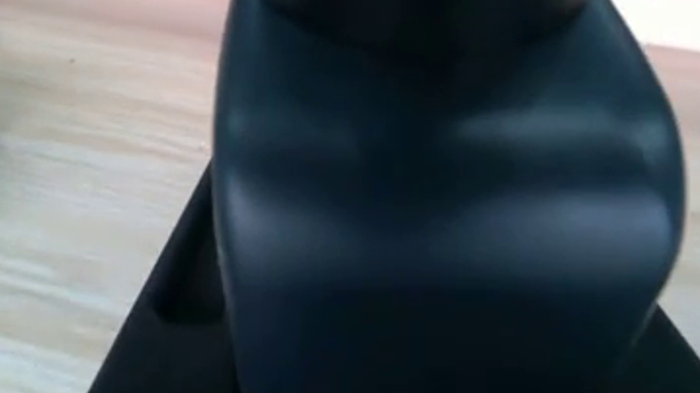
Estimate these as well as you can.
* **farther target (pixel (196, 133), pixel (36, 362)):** Pixel (196, 133).
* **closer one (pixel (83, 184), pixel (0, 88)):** Pixel (83, 184).
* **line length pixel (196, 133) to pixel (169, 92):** 0.05 meters.
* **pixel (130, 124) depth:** 0.40 meters.
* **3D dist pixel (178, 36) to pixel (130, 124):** 0.13 meters.
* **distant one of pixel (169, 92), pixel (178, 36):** Pixel (178, 36).
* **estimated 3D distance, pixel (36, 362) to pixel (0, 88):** 0.23 meters.
